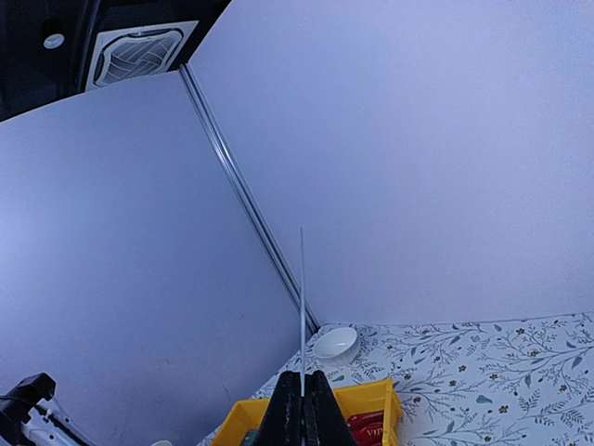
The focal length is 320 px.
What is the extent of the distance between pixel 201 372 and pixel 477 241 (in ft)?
2.410

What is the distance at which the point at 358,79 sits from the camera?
0.573 metres

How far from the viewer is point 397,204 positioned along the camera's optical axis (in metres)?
0.640

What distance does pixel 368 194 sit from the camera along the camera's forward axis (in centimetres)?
67.8

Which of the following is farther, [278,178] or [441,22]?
[278,178]

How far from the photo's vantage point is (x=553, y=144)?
1.266 feet

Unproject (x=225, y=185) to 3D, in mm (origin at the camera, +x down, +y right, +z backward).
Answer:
(-107, -217, -918)

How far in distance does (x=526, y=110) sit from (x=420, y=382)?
0.535 metres

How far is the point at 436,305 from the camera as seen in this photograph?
2.207 ft

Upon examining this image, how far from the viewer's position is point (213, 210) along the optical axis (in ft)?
2.889

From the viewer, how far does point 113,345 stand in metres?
0.626

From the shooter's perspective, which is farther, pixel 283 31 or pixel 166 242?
pixel 166 242

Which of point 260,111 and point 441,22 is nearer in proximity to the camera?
point 441,22

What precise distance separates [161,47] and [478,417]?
3101mm

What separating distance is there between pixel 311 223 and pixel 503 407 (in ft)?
2.031

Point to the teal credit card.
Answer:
(302, 307)

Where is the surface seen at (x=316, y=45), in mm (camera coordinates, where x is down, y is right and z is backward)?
(-368, 39, -591)

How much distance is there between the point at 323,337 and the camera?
0.779 metres
